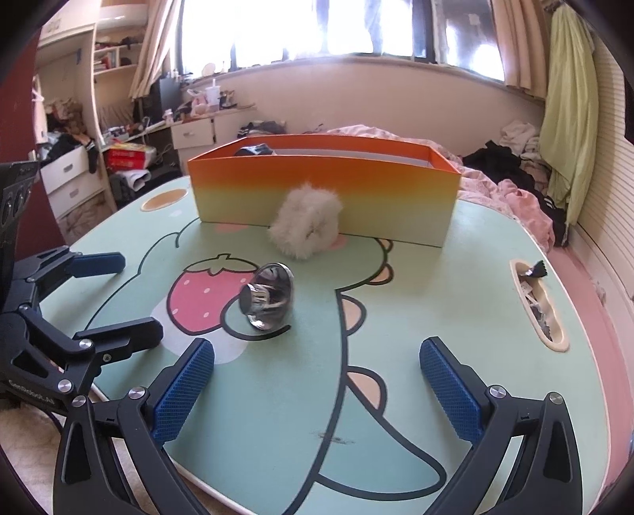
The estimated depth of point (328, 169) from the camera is 0.185m.
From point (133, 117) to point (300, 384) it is 2.415m.
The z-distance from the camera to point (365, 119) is 1.179m.
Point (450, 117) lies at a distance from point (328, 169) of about 1.380m.
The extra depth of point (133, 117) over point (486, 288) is 1.149m.
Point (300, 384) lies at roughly 0.114m from the camera.
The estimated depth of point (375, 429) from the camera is 0.094m.
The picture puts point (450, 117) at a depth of 1.004m.
